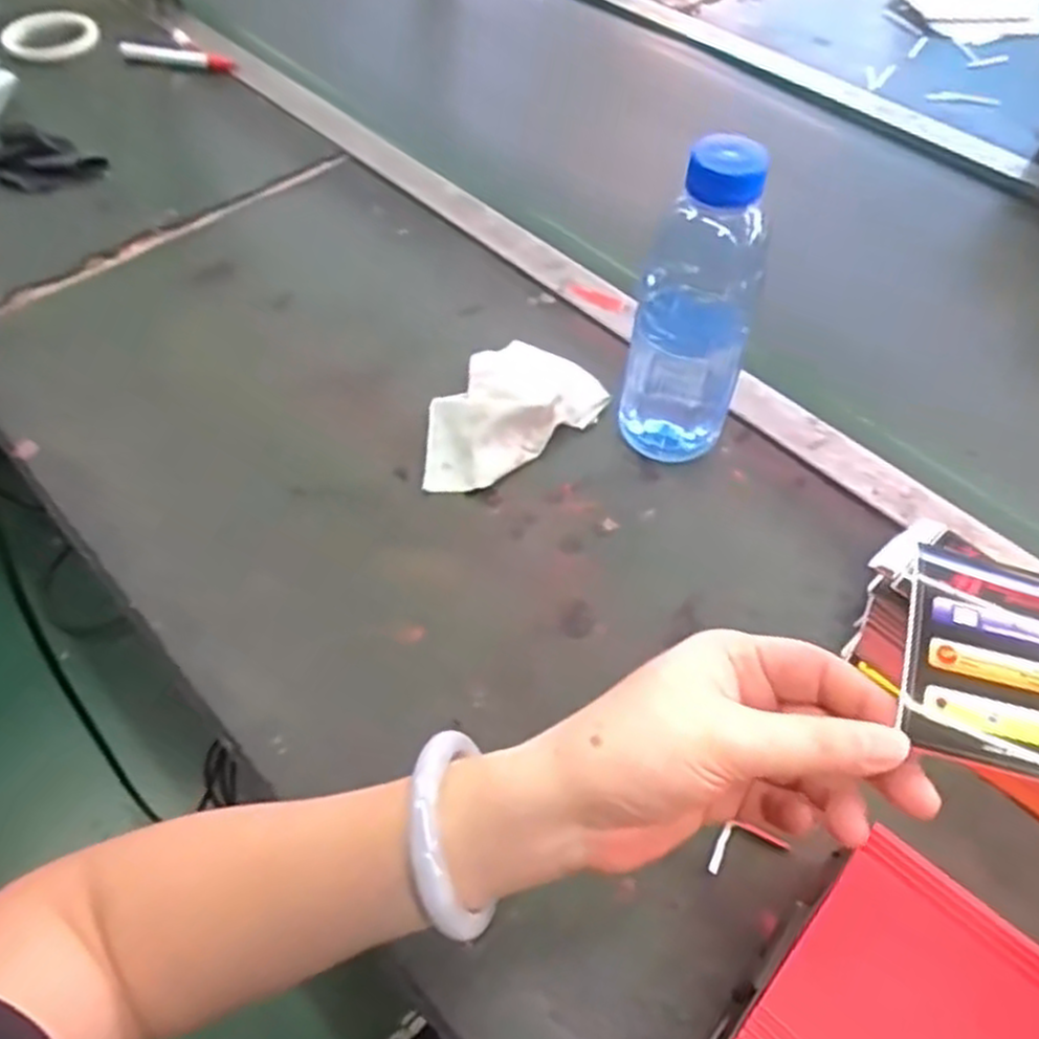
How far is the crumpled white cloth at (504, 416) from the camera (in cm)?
58.8
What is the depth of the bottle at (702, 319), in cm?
50.0
